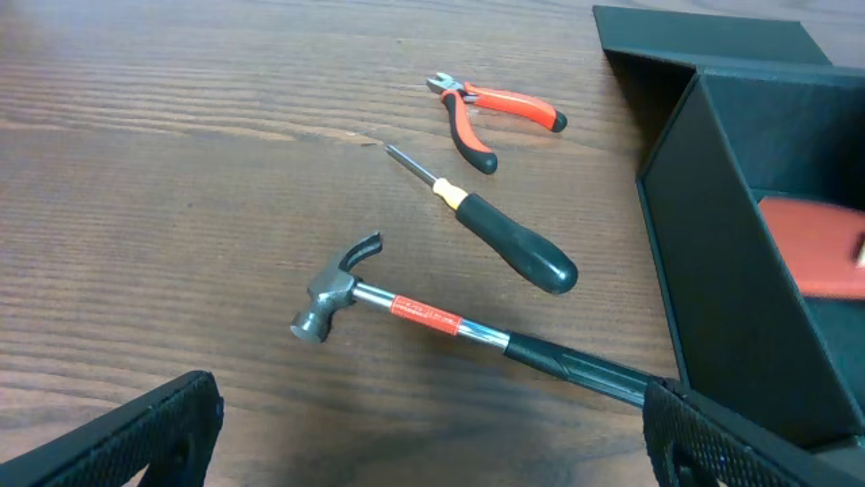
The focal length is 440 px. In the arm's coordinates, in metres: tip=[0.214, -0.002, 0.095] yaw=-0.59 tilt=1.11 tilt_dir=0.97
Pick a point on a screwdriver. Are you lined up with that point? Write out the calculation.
Screwdriver: at (527, 250)
Spot straight below the gripper: (424, 483)
Offset right in the picture ≈ 0.051 m
Offset up in the picture ≈ 0.107 m
Picture right, in the arm's axes = (cos(yaw), sin(yaw)) = (cos(-0.59), sin(-0.59)) = (0.831, -0.556)
Picture up, in the arm's axes = (-sin(yaw), cos(yaw)) = (0.556, 0.831)
Move = offset right × picture right + offset up × picture up = 0.051 × (0.831, -0.556) + 0.107 × (0.556, 0.831) = (0.102, 0.061) m
Target = tip + move = (0.214, -0.002) + (0.102, 0.061) = (0.316, 0.059) m
Distance to move = √(0.102² + 0.061²) = 0.119 m
Lined up (within 0.02 m)? 0.119 ≥ 0.02, so no
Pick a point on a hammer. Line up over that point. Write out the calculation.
Hammer: at (338, 288)
Spot straight below the gripper: (424, 483)
Offset right in the picture ≈ -0.045 m
Offset up in the picture ≈ 0.083 m
Picture right, in the arm's axes = (cos(yaw), sin(yaw)) = (cos(-0.59), sin(-0.59)) = (0.831, -0.556)
Picture up, in the arm's axes = (-sin(yaw), cos(yaw)) = (0.556, 0.831)
Move = offset right × picture right + offset up × picture up = -0.045 × (0.831, -0.556) + 0.083 × (0.556, 0.831) = (0.009, 0.094) m
Target = tip + move = (0.214, -0.002) + (0.009, 0.094) = (0.223, 0.092) m
Distance to move = √(0.009² + 0.094²) = 0.094 m
Lined up before the move (within 0.02 m)? 0.094 ≥ 0.02, so no
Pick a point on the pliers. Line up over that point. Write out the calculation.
Pliers: at (461, 94)
Spot straight below the gripper: (424, 483)
Offset right in the picture ≈ 0.021 m
Offset up in the picture ≈ 0.253 m
Picture right, in the arm's axes = (cos(yaw), sin(yaw)) = (cos(-0.59), sin(-0.59)) = (0.831, -0.556)
Picture up, in the arm's axes = (-sin(yaw), cos(yaw)) = (0.556, 0.831)
Move = offset right × picture right + offset up × picture up = 0.021 × (0.831, -0.556) + 0.253 × (0.556, 0.831) = (0.158, 0.199) m
Target = tip + move = (0.214, -0.002) + (0.158, 0.199) = (0.372, 0.197) m
Distance to move = √(0.158² + 0.199²) = 0.254 m
Lined up before the move (within 0.02 m)? 0.254 ≥ 0.02, so no
